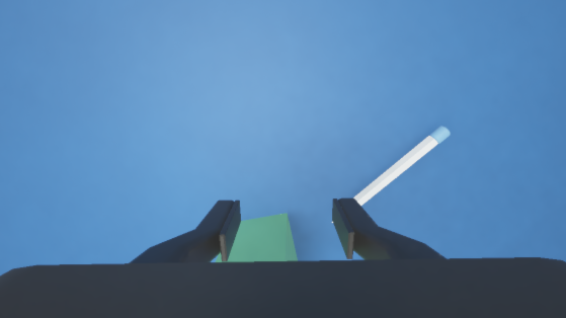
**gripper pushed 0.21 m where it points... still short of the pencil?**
no

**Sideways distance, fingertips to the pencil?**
right by 0.098 m

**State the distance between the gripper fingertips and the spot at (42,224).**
0.270 m

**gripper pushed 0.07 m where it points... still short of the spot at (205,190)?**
yes

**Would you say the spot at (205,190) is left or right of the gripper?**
left

